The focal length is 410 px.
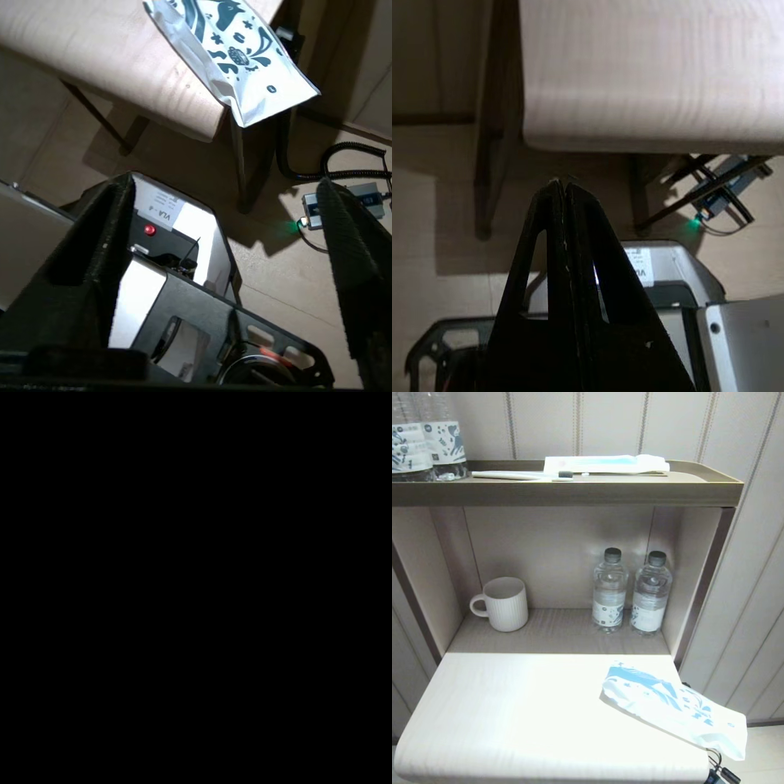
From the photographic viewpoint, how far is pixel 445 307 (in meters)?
1.020

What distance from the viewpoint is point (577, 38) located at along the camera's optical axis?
0.430 metres

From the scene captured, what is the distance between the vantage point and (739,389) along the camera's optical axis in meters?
0.434

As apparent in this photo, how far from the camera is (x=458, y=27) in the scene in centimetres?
79.9

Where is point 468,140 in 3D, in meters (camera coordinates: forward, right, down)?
(1.158, -0.347, -0.161)

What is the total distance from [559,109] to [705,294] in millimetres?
657

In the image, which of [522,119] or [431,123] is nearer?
[522,119]

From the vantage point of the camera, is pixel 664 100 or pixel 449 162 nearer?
pixel 664 100

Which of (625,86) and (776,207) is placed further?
(776,207)

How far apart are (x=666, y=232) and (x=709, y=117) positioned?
80.4 centimetres

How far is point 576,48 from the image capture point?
16.82 inches

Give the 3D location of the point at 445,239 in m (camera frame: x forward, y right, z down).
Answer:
(1.064, -0.384, 0.118)

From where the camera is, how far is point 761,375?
414mm

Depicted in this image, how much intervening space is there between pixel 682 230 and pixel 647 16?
863 millimetres

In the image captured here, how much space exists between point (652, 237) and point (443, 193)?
61.2 cm

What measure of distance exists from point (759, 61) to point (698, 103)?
0.082 meters

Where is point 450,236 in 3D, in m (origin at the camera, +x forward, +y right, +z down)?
(1.071, -0.374, 0.110)

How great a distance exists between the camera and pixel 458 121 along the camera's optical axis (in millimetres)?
1164

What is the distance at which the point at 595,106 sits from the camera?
0.422m

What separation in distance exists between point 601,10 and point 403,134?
850 mm

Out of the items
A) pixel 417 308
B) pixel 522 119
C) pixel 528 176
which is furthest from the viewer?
pixel 528 176

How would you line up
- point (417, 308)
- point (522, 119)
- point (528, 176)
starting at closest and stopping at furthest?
point (522, 119)
point (417, 308)
point (528, 176)

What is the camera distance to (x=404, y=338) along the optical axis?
973mm
